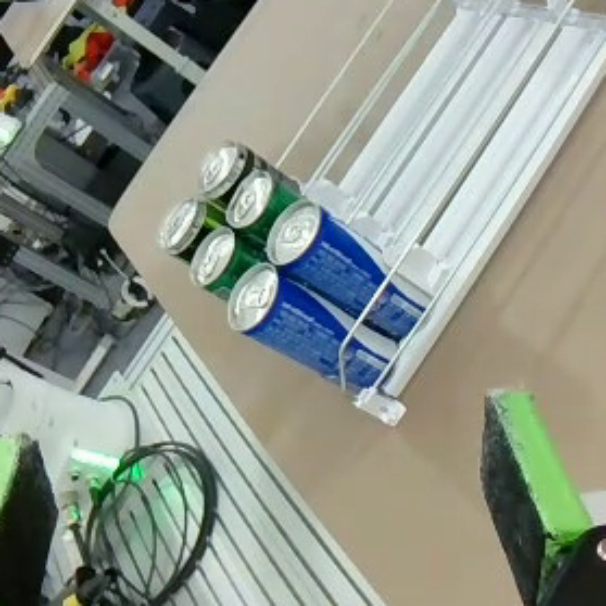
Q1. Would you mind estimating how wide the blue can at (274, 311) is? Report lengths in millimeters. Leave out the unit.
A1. 47

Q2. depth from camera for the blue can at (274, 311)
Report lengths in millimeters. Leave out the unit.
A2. 530

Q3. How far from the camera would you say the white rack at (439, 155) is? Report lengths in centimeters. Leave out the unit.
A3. 69.3

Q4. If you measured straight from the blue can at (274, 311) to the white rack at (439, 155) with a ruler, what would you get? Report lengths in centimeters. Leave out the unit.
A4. 24.3

